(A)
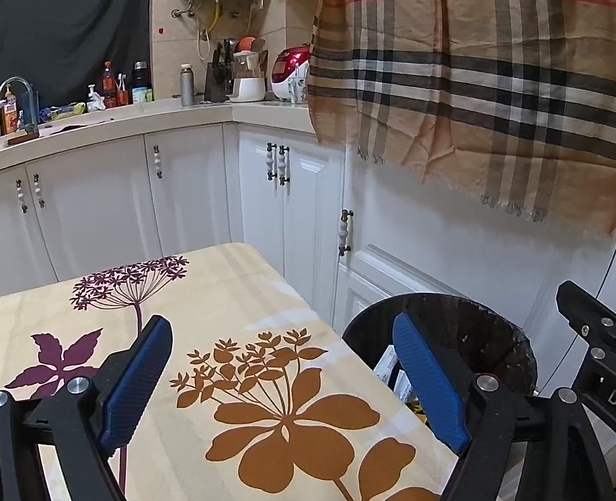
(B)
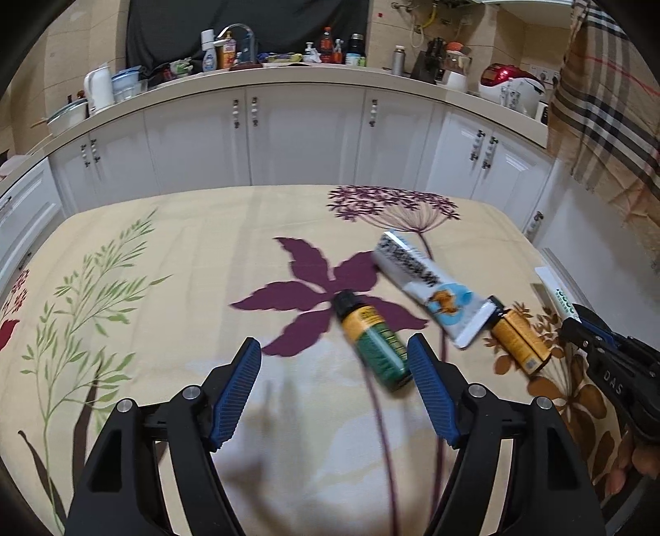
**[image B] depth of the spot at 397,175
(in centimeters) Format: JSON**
{"value_cm": 103.9}

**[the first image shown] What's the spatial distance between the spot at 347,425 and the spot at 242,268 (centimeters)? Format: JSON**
{"value_cm": 24.6}

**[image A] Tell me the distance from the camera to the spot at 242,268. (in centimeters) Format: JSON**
{"value_cm": 40.2}

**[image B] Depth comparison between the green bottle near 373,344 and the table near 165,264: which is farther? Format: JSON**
{"value": "table"}

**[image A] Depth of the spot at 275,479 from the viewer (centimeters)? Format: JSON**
{"value_cm": 17.2}

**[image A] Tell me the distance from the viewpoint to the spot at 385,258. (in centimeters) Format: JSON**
{"value_cm": 69.1}

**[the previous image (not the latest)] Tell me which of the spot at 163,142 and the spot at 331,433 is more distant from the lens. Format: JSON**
{"value": "spot at 163,142"}

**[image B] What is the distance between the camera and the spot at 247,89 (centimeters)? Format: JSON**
{"value_cm": 67.6}

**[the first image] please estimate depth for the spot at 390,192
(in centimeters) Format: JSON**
{"value_cm": 62.4}

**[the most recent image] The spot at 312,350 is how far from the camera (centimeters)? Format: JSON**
{"value_cm": 15.2}

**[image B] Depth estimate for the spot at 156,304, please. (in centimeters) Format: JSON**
{"value_cm": 16.2}

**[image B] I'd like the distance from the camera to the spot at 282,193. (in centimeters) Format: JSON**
{"value_cm": 28.6}

